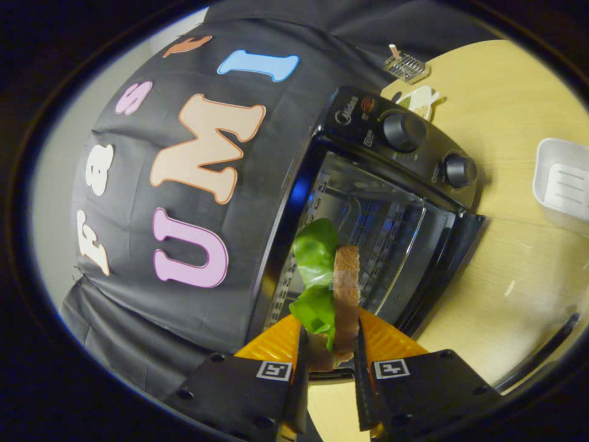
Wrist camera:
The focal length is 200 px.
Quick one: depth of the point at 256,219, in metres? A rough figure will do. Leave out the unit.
0.62
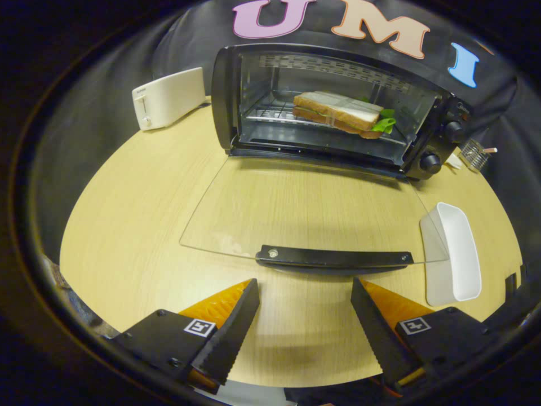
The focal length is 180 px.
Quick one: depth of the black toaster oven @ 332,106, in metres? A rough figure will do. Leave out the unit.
0.19
